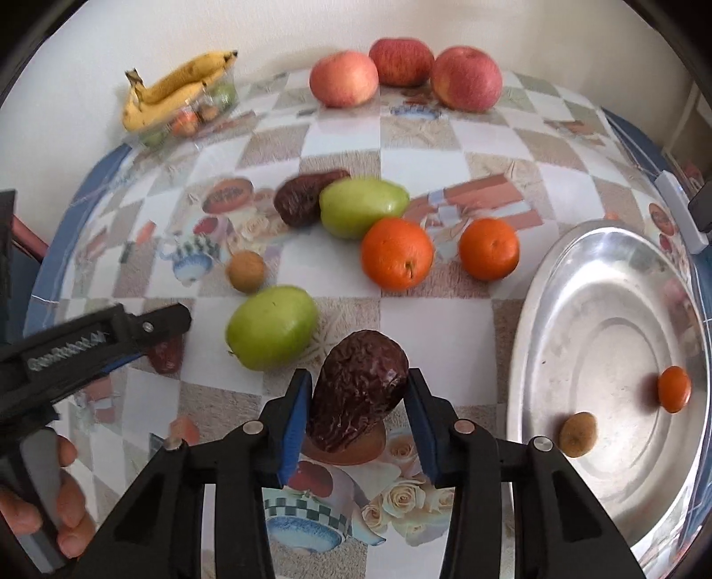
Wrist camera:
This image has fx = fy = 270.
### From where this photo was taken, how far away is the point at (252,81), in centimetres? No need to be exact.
About 31 centimetres

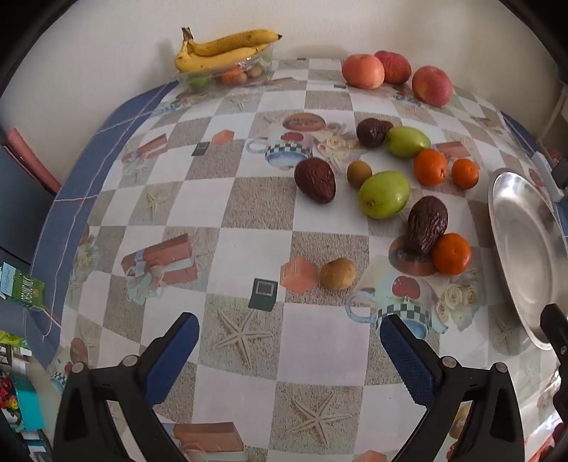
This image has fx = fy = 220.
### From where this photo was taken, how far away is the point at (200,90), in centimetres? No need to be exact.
About 33 centimetres

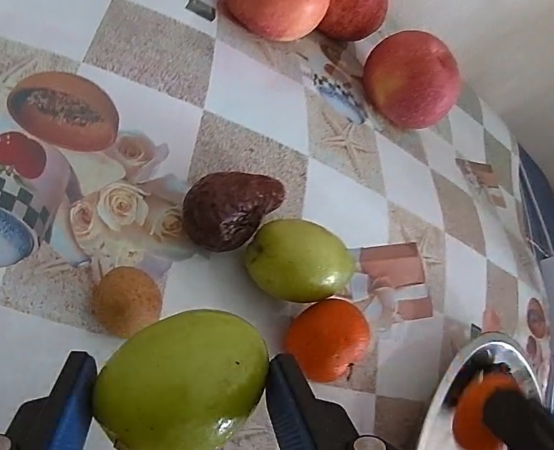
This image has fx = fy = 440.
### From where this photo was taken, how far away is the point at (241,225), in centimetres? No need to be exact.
About 19 centimetres

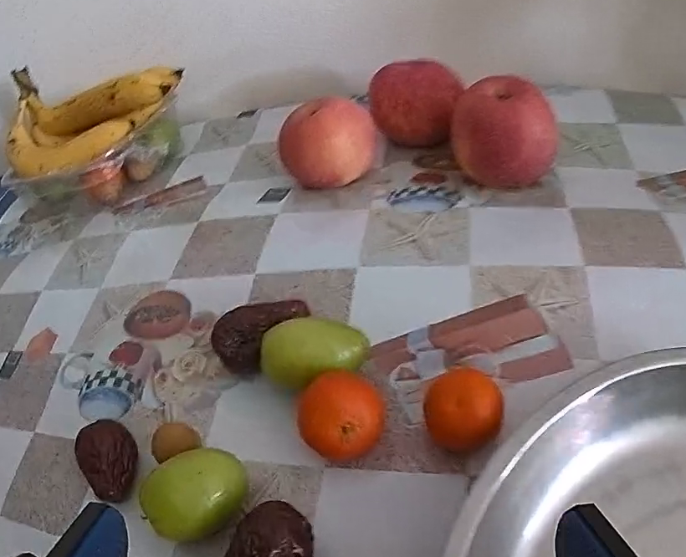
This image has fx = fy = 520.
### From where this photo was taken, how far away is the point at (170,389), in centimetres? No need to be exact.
About 28 centimetres

